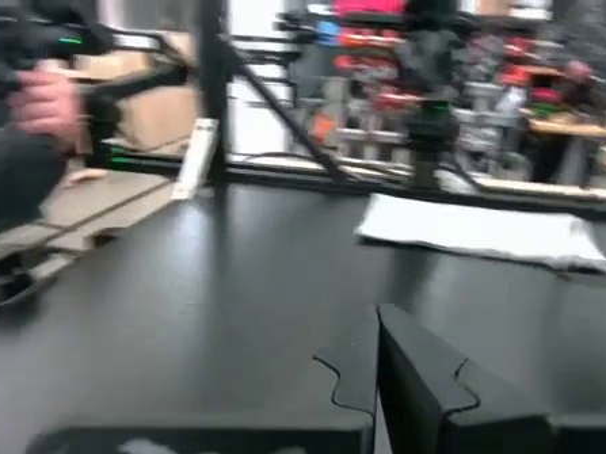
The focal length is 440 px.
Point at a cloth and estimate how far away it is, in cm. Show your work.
Pixel: (548, 239)
Endpoints: (362, 221), (595, 245)
Size in the image = √((595 − 362)² + (245 − 221)²) = 234 px
Real size ≈ 30.3 cm
Distance from the camera = focal length × real size ÷ size in the image = 440 × 30.3 ÷ 234 = 57.0 cm
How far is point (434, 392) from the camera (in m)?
0.063
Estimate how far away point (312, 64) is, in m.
3.470
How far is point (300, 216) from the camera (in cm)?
64.2
